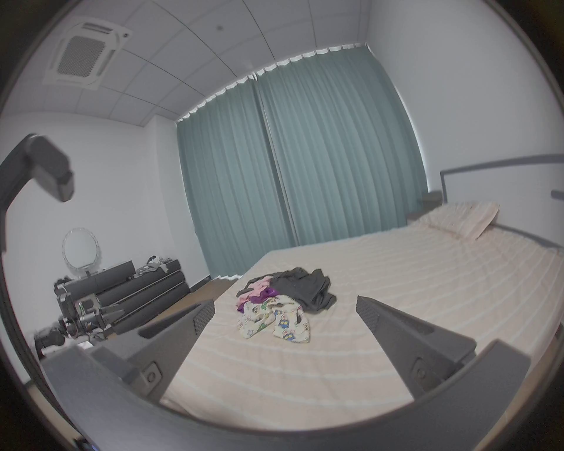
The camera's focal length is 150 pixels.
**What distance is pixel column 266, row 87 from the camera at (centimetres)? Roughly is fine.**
161 cm, roughly.

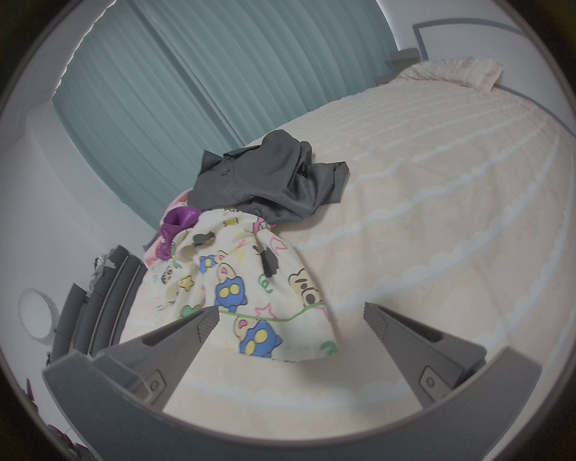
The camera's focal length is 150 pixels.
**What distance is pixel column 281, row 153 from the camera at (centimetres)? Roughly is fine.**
23 cm, roughly.

